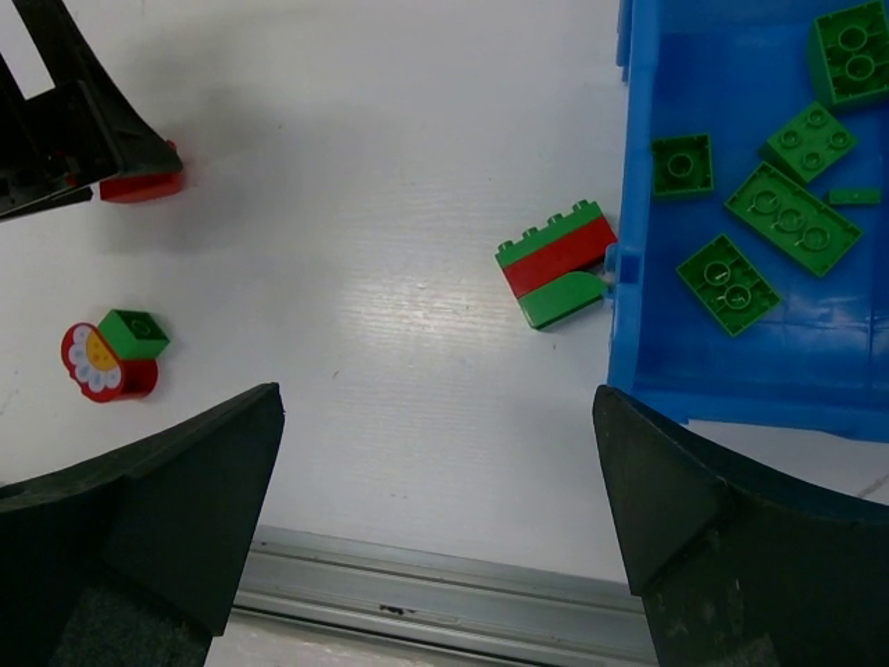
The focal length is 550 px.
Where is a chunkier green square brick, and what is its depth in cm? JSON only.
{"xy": [131, 332], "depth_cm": 37.1}
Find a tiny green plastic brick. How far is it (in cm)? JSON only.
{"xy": [720, 277], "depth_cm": 29.4}
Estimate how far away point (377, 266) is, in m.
0.36
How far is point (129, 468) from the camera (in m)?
0.09
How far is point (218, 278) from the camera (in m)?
0.39
